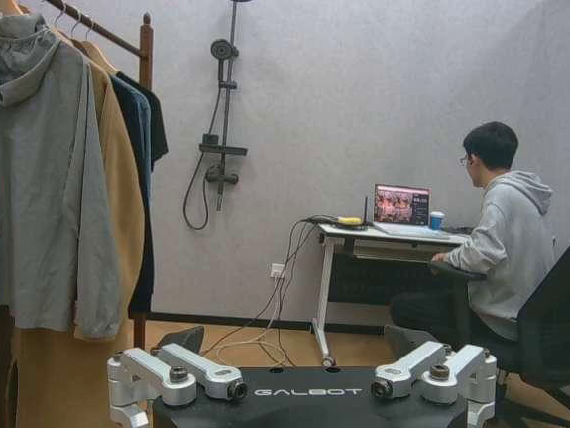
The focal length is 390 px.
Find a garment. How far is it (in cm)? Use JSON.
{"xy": [508, 247], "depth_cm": 143.0}
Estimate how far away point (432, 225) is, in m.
2.33
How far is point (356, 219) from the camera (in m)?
2.15
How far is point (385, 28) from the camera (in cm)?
227.0
